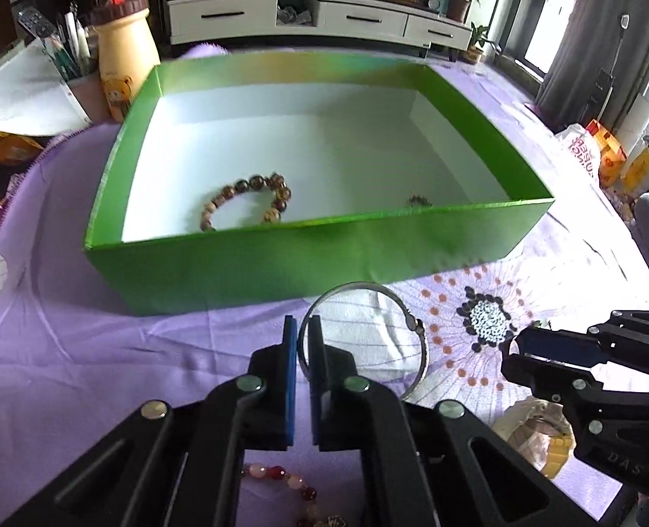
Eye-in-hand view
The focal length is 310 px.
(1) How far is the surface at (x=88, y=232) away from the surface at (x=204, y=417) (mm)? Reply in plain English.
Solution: Taking depth into account, the surface at (x=88, y=232) and the surface at (x=204, y=417) are 95 millimeters apart.
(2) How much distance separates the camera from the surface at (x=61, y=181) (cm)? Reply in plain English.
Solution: Looking through the camera, the surface at (x=61, y=181) is about 20.1 centimeters away.
